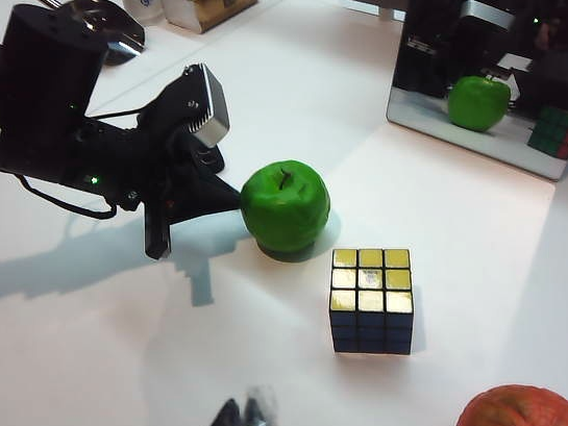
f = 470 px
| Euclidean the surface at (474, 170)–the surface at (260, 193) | 0.228 metres |
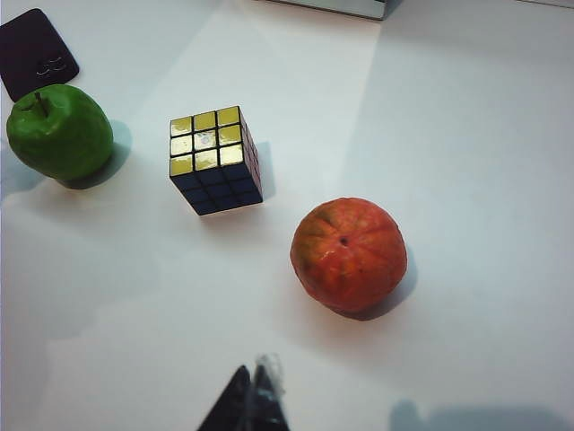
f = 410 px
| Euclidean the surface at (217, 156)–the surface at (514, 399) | 0.250 metres |
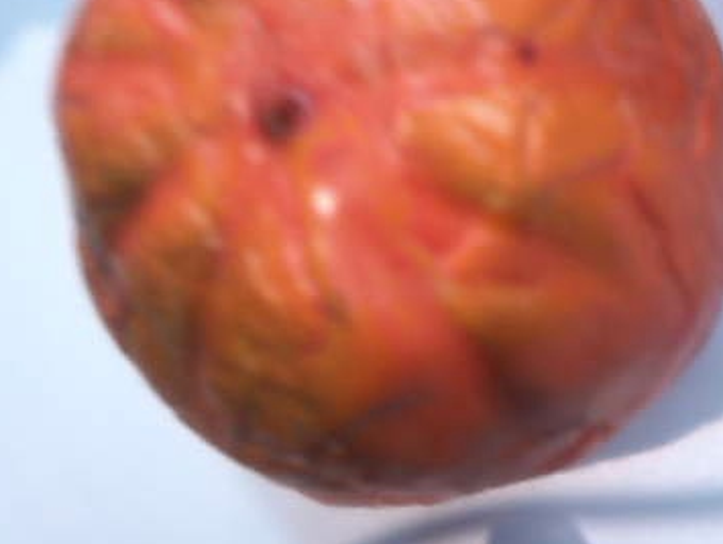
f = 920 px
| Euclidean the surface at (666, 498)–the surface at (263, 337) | 0.074 metres |
